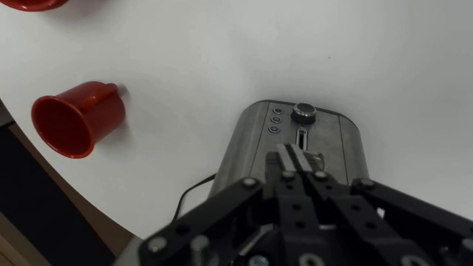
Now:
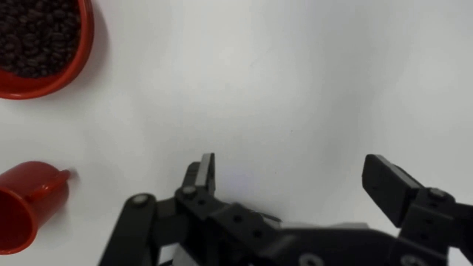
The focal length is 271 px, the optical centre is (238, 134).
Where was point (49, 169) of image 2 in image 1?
[102, 87]
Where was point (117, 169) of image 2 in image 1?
[157, 79]
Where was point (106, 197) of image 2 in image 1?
[156, 110]
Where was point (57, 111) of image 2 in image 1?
[93, 26]
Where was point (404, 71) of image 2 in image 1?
out of view
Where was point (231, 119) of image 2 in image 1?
out of view
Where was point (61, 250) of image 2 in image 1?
[133, 163]
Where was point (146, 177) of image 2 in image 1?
[185, 84]
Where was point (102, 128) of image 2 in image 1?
[133, 36]
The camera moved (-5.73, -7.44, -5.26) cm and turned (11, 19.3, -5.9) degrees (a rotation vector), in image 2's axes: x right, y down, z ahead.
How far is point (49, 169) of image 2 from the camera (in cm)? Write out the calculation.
In image 1: (102, 87)
Lens distortion: small
With the camera's turn undone = (102, 87) rotated by (-11, -19.3, 5.9) degrees = (-31, 112)
Parallax in x = -31 − 49 = -80 px
Pixels from centre = -31 − 238 = -269 px
Depth = (focal length × move right − pixels from centre × move ahead) / parallax = (271 × (-5.73) − (-269) × (-5.26)) / (-80) = (-1552.83 − 1414.94) / (-80) = -2967.77 / (-80) = 37.1 cm
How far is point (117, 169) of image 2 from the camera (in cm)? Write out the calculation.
In image 1: (157, 79)
Lens distortion: small
With the camera's turn undone = (157, 79) rotated by (-11, -19.3, 5.9) degrees = (50, 113)
Parallax in x = 50 − 117 = -67 px
Pixels from centre = 50 − 238 = -188 px
Depth = (focal length × move right − pixels from centre × move ahead) / parallax = (271 × (-5.73) − (-188) × (-5.26)) / (-67) = (-1552.83 − 988.88) / (-67) = -2541.71 / (-67) = 37.9 cm
